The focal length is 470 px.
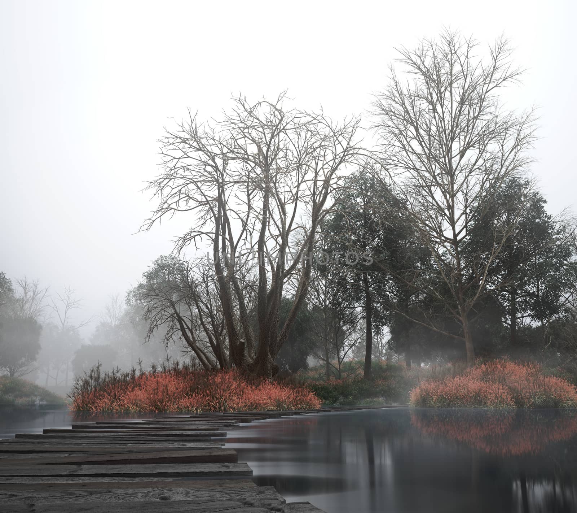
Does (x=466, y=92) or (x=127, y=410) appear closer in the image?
(x=127, y=410)

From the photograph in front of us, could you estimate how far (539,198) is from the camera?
21031 mm

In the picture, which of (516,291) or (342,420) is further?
(516,291)

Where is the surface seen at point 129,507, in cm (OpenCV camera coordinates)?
(-55, 87, 164)

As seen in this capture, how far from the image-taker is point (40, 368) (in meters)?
69.0

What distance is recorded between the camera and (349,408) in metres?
11.4

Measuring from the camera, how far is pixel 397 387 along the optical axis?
19.0m

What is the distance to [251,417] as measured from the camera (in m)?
7.13

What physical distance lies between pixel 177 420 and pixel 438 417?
4.64 metres

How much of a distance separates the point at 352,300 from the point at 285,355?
15.2 ft

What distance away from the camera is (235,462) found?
108 inches

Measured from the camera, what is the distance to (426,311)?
789 inches

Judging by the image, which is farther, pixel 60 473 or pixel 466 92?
pixel 466 92

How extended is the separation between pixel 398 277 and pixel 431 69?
24.9 feet

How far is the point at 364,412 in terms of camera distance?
10.2 meters

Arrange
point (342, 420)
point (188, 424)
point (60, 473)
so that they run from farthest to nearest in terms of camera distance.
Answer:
point (342, 420) > point (188, 424) > point (60, 473)

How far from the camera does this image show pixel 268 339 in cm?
1269

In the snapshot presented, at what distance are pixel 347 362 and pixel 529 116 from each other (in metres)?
16.6

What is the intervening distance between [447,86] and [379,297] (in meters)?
9.06

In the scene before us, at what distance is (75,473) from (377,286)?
1919 centimetres

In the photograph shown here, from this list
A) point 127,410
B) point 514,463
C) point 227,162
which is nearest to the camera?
point 514,463

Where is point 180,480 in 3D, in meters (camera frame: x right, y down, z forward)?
(-0.50, 1.05, 2.21)

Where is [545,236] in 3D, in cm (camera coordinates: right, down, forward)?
(1074, -84, 1962)
